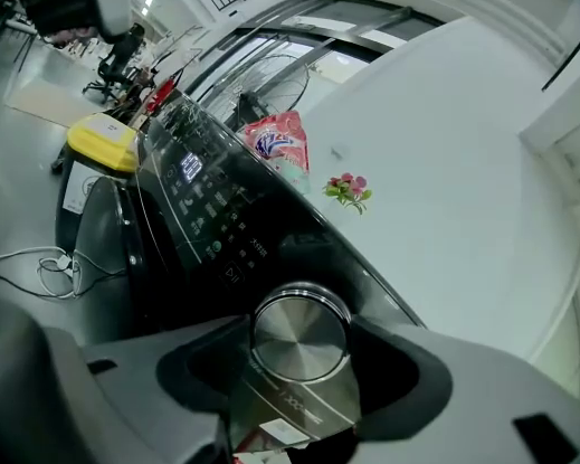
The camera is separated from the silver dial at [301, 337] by 8.9 centimeters.
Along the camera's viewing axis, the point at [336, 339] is 10.0 centimeters out.
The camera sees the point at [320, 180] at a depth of 92.2 centimeters.
